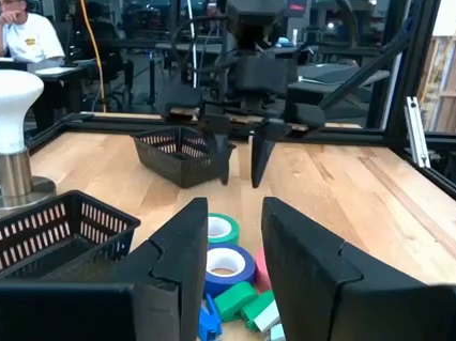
How far does the arm still need to advance before the fingertips are even with the blue roll at (230, 259)? (in m) Round it.
0.20 meters
In the end effector frame, what up/down move lines me up with the blue roll at (230, 259)? (in m) Round it.
Down by 0.17 meters
Relative to my fingertips, how far to the side is the black basket at (61, 241)? (in m) Round it.
Left by 0.17 meters
Determine how far the end effector tips are from the white lamp at (1, 91). (in m) Round it.
0.39 meters
Give the depth of the green roll at (223, 227) relative to the camera. (in m) Round it.
0.40 meters
From the camera's perspective on the wrist, up or down to point at the black basket at (61, 241)?
Down
